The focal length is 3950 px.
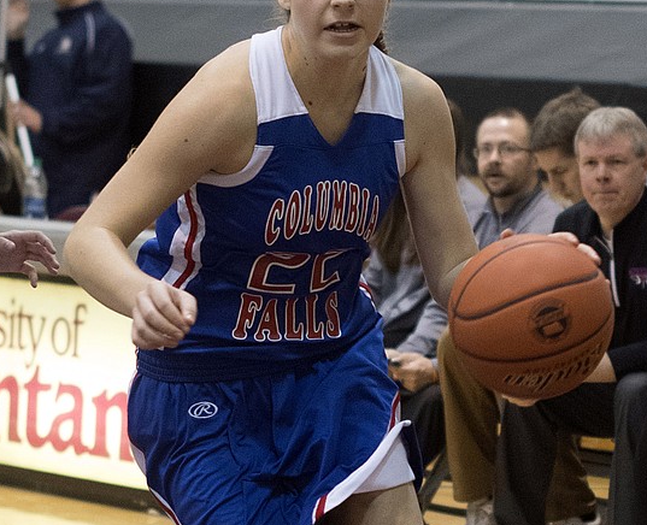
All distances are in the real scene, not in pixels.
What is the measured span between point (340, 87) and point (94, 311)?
8570 millimetres

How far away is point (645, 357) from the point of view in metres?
12.9

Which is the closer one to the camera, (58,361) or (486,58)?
(58,361)

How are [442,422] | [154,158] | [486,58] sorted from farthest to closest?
[486,58] → [442,422] → [154,158]

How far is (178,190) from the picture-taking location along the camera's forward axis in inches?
263

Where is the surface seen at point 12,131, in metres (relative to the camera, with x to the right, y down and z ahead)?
(-1.78, -0.75, 22.70)

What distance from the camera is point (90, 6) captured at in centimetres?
2245

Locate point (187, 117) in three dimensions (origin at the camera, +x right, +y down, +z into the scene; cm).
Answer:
(-23, -24, 658)

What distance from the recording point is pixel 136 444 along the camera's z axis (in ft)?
23.6

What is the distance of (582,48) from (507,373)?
538 inches

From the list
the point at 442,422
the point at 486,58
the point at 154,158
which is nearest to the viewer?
the point at 154,158

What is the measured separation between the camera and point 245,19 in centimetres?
2446

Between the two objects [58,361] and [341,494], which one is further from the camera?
[58,361]

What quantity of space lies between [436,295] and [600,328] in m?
0.31

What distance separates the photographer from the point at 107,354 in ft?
50.6

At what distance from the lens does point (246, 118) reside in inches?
263

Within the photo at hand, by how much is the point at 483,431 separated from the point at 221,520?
720cm

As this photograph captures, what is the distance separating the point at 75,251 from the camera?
6.60m

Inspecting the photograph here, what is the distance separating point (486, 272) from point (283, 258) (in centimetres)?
50

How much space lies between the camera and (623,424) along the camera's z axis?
1276 centimetres

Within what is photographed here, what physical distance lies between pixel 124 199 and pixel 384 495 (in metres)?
0.68

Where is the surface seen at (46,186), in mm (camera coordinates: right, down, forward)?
(-1605, -443, 22996)

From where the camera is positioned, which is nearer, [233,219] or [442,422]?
[233,219]
